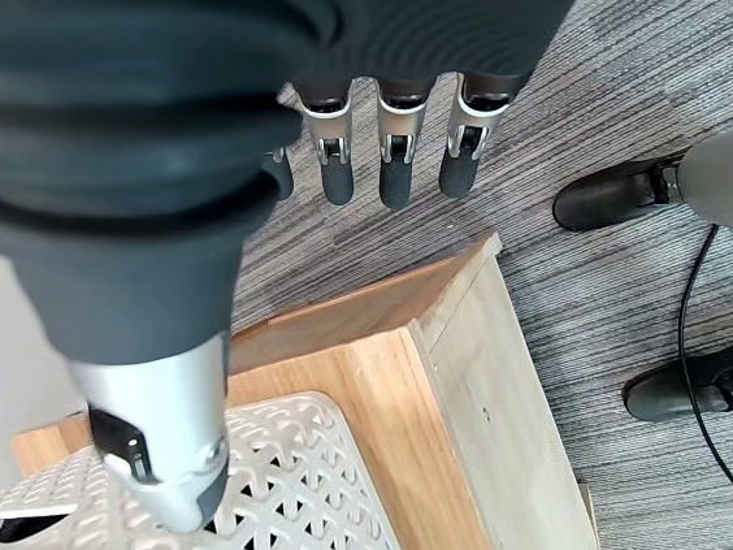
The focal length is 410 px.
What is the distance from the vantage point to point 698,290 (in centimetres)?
49.7

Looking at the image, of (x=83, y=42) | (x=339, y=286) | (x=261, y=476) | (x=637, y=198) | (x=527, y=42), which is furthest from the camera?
(x=339, y=286)

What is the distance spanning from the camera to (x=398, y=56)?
0.079 m

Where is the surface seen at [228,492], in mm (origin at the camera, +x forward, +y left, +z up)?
(135, 47, -74)

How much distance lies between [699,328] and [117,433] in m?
0.624

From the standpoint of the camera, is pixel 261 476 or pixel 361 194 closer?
pixel 261 476

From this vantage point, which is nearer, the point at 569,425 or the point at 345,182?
the point at 345,182

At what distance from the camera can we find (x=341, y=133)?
14.5 centimetres

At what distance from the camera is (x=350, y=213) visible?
2.041 feet

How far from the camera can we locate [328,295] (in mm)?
666

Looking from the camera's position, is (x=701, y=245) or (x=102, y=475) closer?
(x=102, y=475)

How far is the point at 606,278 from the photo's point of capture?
1.744 ft

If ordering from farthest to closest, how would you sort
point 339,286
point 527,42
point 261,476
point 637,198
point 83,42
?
point 339,286 → point 637,198 → point 261,476 → point 527,42 → point 83,42

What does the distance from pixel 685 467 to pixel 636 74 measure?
0.494 metres

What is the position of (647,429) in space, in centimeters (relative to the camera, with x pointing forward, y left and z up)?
(54.2, -37.1, -20.5)

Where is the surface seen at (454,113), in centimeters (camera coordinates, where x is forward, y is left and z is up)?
(15.8, -3.3, 6.0)

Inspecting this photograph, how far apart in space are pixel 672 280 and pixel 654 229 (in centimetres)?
6.5

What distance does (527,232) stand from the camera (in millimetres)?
554

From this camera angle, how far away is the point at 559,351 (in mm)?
565

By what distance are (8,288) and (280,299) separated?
1.353ft

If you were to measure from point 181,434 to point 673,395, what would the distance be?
621mm

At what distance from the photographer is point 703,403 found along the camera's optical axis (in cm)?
50.1

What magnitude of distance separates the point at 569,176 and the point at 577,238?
0.259ft
